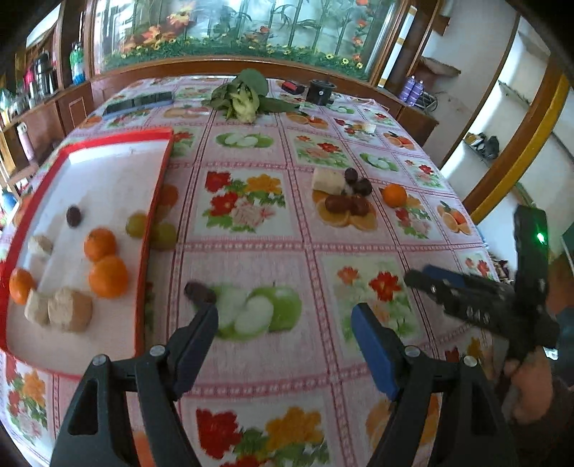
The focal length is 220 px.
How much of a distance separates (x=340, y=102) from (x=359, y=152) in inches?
11.49

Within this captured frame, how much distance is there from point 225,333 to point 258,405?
0.196 ft

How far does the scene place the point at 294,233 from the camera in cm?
22.0

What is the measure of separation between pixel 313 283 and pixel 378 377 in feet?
0.407

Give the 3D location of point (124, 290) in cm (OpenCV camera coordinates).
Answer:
(-12.5, 3.3, 13.7)

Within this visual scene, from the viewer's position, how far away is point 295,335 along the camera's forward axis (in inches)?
6.44

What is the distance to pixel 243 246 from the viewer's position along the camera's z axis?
198mm

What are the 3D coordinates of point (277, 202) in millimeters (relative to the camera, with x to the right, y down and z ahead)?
(-7, -49, 240)

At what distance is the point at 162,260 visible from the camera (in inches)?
6.80

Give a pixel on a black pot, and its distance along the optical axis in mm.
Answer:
(320,91), 439 mm

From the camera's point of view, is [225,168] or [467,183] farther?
[467,183]

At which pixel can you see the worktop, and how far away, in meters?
(272, 258), 0.198 meters

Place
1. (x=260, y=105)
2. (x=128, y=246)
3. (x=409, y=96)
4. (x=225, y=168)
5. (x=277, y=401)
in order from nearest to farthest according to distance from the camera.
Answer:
(x=277, y=401)
(x=128, y=246)
(x=225, y=168)
(x=260, y=105)
(x=409, y=96)

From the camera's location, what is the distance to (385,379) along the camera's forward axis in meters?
0.065

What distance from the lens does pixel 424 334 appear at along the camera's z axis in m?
0.183

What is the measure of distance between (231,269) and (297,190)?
0.128 m

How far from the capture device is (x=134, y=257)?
163 mm

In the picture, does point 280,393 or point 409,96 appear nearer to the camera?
point 280,393

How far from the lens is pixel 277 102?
15.23 inches
